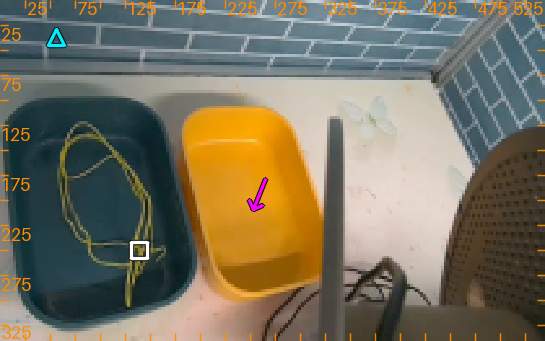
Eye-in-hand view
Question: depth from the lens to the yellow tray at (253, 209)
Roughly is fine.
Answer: About 635 millimetres.

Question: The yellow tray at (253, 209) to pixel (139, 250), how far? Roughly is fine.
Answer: About 168 millimetres.

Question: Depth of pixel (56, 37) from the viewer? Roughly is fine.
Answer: About 632 millimetres.

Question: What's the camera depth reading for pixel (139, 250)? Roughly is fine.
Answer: About 525 millimetres.

